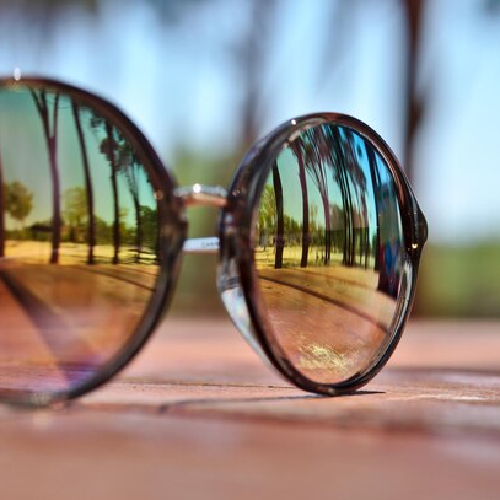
Prompt: I want to know how far the round sunglass lens at 22,240 is from the camera.
Response: Roughly 20.2 centimetres.

Prompt: For this image, is the camera closer to the point at 123,355 or not, when compared with the point at 329,159? (yes/no)
Response: yes

Prompt: How distant is the round sunglass lens at 22,240 from the point at 123,355?
Response: That's roughly 3.5 centimetres.

